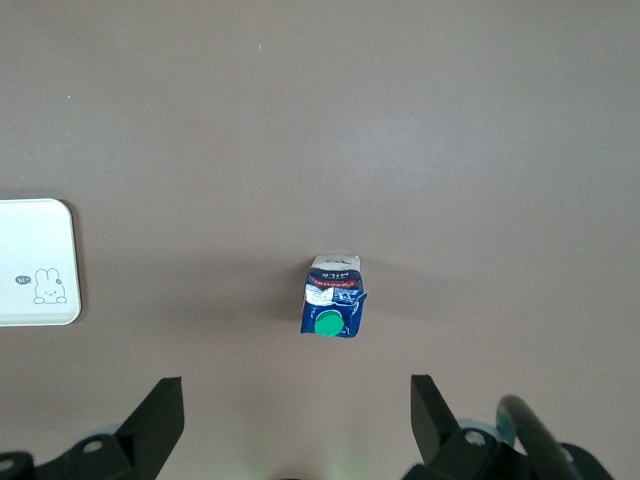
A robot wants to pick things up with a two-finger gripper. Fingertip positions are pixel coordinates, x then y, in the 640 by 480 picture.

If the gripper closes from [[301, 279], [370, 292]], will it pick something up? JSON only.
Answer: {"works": true}

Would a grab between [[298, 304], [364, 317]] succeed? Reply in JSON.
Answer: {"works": true}

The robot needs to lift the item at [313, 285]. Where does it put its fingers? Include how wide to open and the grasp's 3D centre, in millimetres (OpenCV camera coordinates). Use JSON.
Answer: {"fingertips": [[297, 301], [368, 306]], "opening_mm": 90, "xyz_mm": [13, 79, 493]}

